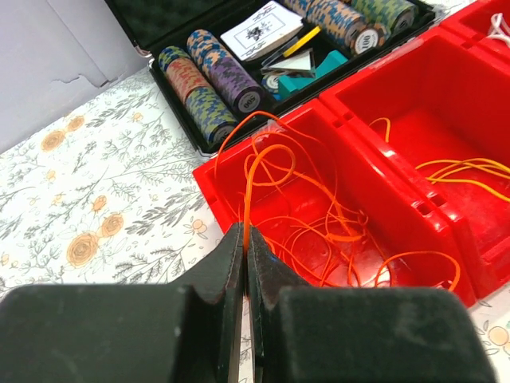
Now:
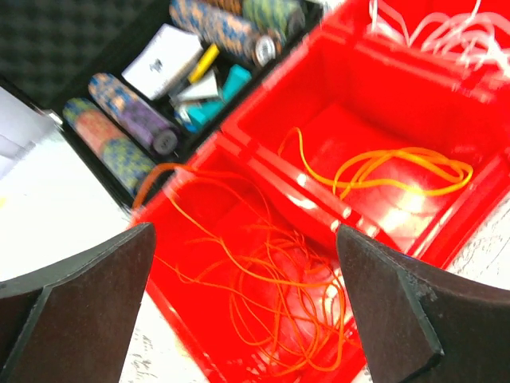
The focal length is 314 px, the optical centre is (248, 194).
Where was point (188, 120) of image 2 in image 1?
[275, 88]
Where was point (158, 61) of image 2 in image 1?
[257, 29]
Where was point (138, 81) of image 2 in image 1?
[234, 45]
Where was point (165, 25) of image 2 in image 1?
[272, 2]
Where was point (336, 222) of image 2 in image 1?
[418, 201]
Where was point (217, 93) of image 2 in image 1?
[309, 70]
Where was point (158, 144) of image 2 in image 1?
[243, 102]
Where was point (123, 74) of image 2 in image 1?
[222, 36]
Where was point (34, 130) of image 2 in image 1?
[123, 67]
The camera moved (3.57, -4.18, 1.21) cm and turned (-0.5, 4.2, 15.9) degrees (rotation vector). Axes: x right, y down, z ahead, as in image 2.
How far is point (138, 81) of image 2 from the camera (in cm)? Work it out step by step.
In image 1: (234, 45)
Lens distortion: small
Without the rotation = (234, 45) rotated by (0.5, -4.2, -15.9) degrees = (170, 53)
Shift in x = 170 - 138 = 32 px
Pixels from centre = 170 - 248 = -78 px
Depth = (focal length * move right - pixels from centre * move ahead) / shift = (314 * 3.57 - (-78) * 1.21) / 32 = (1120.98 - (-94.38)) / 32 = 1215.36 / 32 = 38.0 cm
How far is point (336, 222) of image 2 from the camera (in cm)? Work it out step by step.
In image 1: (418, 201)
Lens distortion: small
Without the rotation = (418, 201) rotated by (0.5, -4.2, -15.9) degrees = (385, 156)
Shift in y = 156 - 222 = -66 px
Pixels from centre = 156 - 194 = -38 px
Depth = (focal length * move down - pixels from centre * move ahead) / shift = (314 * (-4.18) - (-38) * 1.21) / (-66) = (-1312.52 - (-45.98)) / (-66) = -1266.54 / (-66) = 19.2 cm
